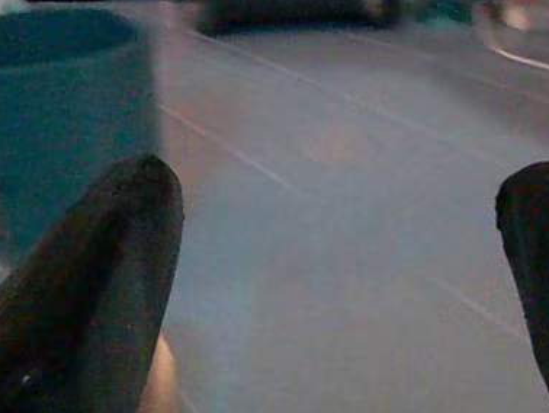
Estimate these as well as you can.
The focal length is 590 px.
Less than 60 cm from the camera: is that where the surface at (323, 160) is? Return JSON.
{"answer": true}
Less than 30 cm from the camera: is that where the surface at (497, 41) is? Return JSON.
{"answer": false}
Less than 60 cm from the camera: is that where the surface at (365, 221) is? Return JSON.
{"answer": true}
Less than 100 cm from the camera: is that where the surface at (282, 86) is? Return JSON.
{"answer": true}
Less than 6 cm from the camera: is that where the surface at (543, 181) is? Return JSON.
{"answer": false}
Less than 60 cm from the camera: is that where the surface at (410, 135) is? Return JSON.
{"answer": true}
